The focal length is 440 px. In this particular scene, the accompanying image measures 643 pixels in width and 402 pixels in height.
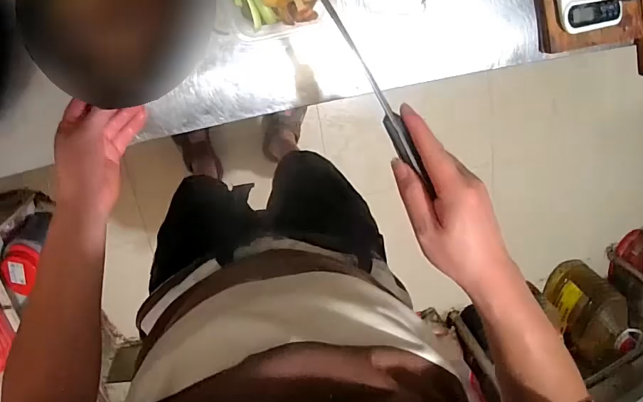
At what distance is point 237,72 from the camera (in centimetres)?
43.4

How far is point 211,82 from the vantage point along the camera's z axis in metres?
0.43

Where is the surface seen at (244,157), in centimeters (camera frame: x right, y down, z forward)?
(-23.0, -13.0, 129.8)

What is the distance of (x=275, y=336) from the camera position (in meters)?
0.30

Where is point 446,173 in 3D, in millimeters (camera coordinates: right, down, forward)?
(95, -19, 322)

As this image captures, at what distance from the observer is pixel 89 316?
0.35 metres

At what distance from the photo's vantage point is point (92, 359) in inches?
13.64

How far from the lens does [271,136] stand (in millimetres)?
1248

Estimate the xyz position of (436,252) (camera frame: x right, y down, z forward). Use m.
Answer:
(0.091, 0.041, 0.333)

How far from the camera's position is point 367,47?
455 mm

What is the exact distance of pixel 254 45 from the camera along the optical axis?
42.2cm

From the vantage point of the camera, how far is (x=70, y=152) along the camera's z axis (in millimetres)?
355
